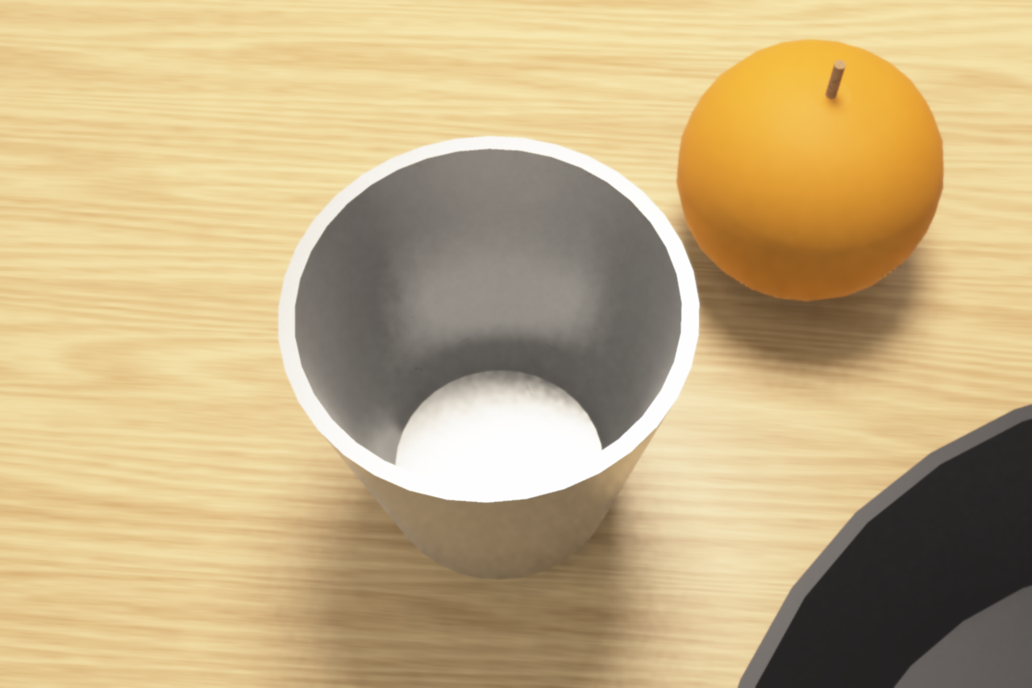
Q: Is the gap between the camera and pixel (x=648, y=375) smaller than 20 cm? (yes/no)
A: No
Q: Work out how far the cup at pixel (x=490, y=343) is from the camera's viewpoint.
A: Roughly 31.4 cm from the viewpoint.
Q: Could you figure out which of pixel (x=804, y=668) and pixel (x=861, y=81) is farther away?
A: Pixel (x=861, y=81) is farther.
Q: What's the distance from my viewpoint to pixel (x=838, y=674)?
A: Around 26.7 cm.
Q: Guess how far pixel (x=465, y=282) is from the lens.
A: It's about 29.5 cm away.
